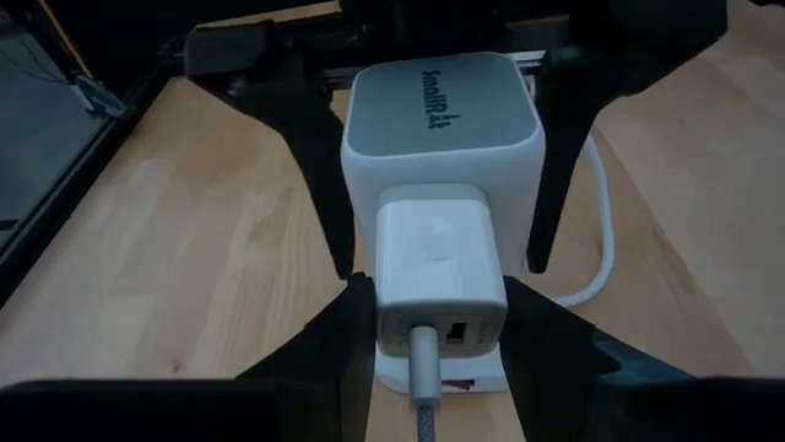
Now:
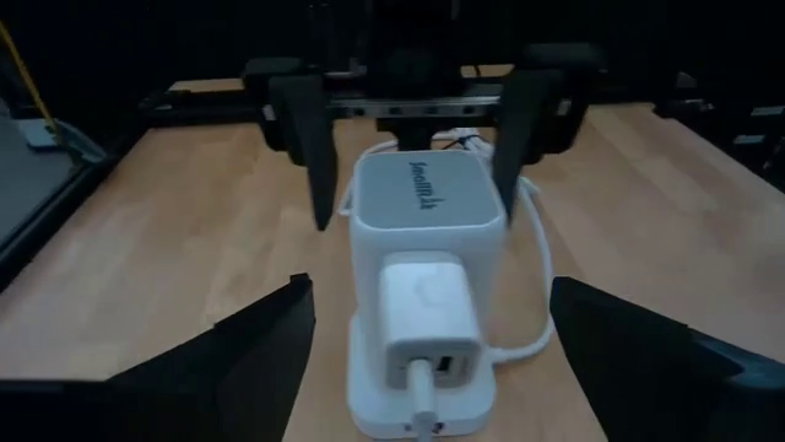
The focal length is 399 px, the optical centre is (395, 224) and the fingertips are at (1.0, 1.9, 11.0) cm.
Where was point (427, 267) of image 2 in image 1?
[436, 204]
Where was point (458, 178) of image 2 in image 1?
[482, 88]
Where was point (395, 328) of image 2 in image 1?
[388, 288]
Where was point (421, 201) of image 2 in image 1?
[430, 119]
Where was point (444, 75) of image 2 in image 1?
out of view
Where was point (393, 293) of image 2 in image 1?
[390, 241]
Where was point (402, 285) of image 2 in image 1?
[402, 230]
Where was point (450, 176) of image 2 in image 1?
[473, 85]
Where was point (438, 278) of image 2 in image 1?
[450, 219]
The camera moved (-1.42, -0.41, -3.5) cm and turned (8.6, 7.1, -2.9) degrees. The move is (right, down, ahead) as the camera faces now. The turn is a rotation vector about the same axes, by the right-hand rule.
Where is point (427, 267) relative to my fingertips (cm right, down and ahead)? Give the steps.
In image 1: (436, 204)
Lens distortion: small
Corrected for the turn = (436, 204) rotated by (-8.6, -7.1, 2.9) degrees = (386, 265)
Parallax in x = 386 - 427 = -41 px
Pixels from centre = 386 - 395 = -9 px
Depth = (focal length * move right - pixels from centre * move ahead) / parallax = (399 * (-1.42) - (-9) * (-3.5)) / (-41) = (-566.58 - 31.5) / (-41) = -598.08 / (-41) = 14.6 cm
Right of the camera = (x - centre x) * depth / focal length = (427 - 395) * 14.6 / 399 = 1.2 cm
Down from the camera = (y - centre y) * depth / focal length = (267 - 224) * 14.6 / 399 = 1.6 cm
From the fingertips = (right, down, depth) - fingertips = (1.2, 1.6, 14.6) - (1.0, 1.9, 11.0) = (0.2, -0.3, 3.6) cm
Between the fingers? no
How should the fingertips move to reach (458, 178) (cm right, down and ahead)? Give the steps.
In image 1: (482, 88)
Lens distortion: small
Corrected for the turn = (482, 88) rotated by (-8.6, -7.1, 2.9) degrees = (434, 157)
Parallax in x = 434 - 458 = -24 px
Pixels from centre = 434 - 395 = 39 px
Depth = (focal length * move right - pixels from centre * move ahead) / parallax = (399 * (-1.42) - 39 * (-3.5)) / (-24) = (-566.58 - (-136.5)) / (-24) = -430.08 / (-24) = 17.9 cm
Right of the camera = (x - centre x) * depth / focal length = (458 - 395) * 17.9 / 399 = 2.8 cm
Down from the camera = (y - centre y) * depth / focal length = (178 - 224) * 17.9 / 399 = -2.1 cm
From the fingertips = (right, down, depth) - fingertips = (2.8, -2.1, 17.9) - (1.0, 1.9, 11.0) = (1.8, -4.0, 6.9) cm
Between the fingers? no
